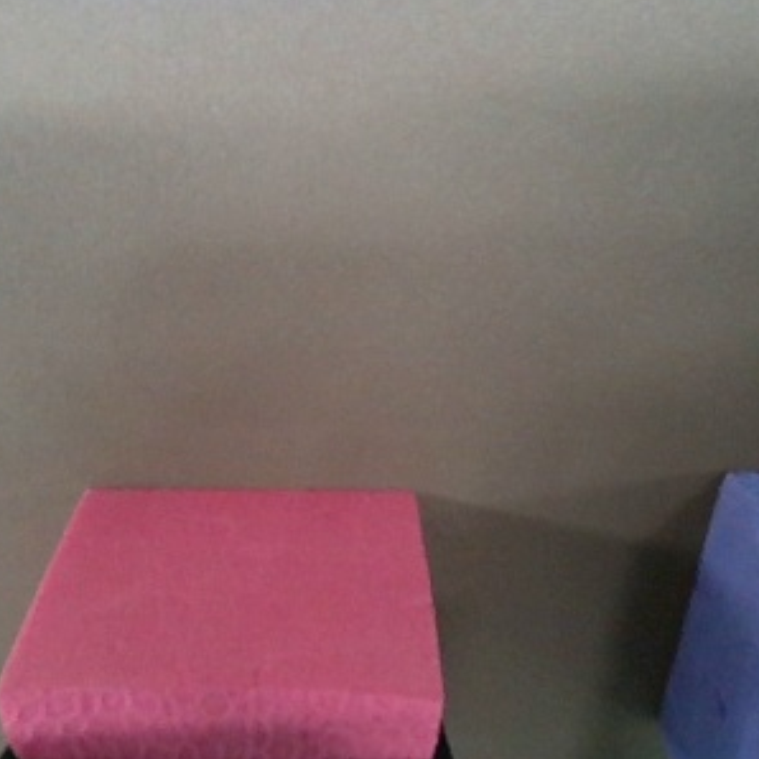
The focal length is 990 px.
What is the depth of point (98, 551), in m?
0.16
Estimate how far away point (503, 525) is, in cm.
17.6
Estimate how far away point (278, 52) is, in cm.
14.4
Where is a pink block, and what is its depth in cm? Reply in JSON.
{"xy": [222, 676], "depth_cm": 13.0}
